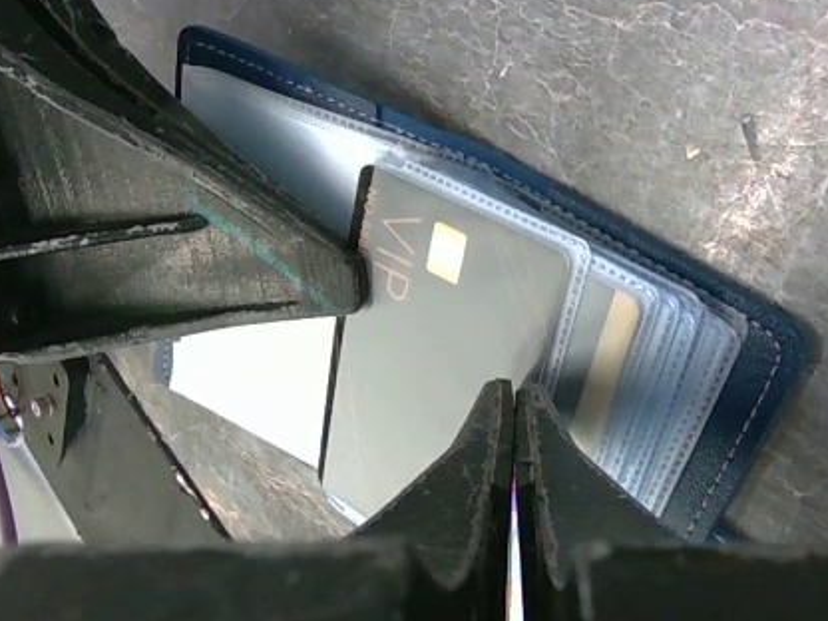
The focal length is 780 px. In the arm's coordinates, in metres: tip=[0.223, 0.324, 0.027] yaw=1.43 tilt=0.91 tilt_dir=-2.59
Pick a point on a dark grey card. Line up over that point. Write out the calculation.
Dark grey card: at (438, 345)
Spot straight below the gripper: (566, 376)
Gap right in the picture ≈ -0.023 m
Gap up in the picture ≈ 0.006 m
Picture right, in the arm's axes = (cos(yaw), sin(yaw)) = (cos(1.43), sin(1.43)) = (0.140, 0.990)
Picture up, in the arm's axes = (-sin(yaw), cos(yaw)) = (-0.990, 0.140)
Move = gap right × picture right + gap up × picture up = -0.023 × (0.140, 0.990) + 0.006 × (-0.990, 0.140) = (-0.009, -0.022) m
Target = tip + move = (0.223, 0.324) + (-0.009, -0.022) = (0.214, 0.302) m
Distance to move = √((-0.009)² + (-0.022)²) = 0.024 m
Lined up before the move (within 0.02 m)? 0.024 ≥ 0.02, so no
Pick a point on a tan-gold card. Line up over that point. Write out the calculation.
Tan-gold card: at (612, 349)
Spot straight below the gripper: (566, 376)
Gap right in the picture ≈ 0.018 m
Gap up in the picture ≈ 0.012 m
Picture right, in the arm's axes = (cos(yaw), sin(yaw)) = (cos(1.43), sin(1.43)) = (0.140, 0.990)
Picture up, in the arm's axes = (-sin(yaw), cos(yaw)) = (-0.990, 0.140)
Move = gap right × picture right + gap up × picture up = 0.018 × (0.140, 0.990) + 0.012 × (-0.990, 0.140) = (-0.009, 0.019) m
Target = tip + move = (0.223, 0.324) + (-0.009, 0.019) = (0.214, 0.343) m
Distance to move = √((-0.009)² + 0.019²) = 0.021 m
Lined up before the move (within 0.02 m)? 0.021 ≥ 0.02, so no
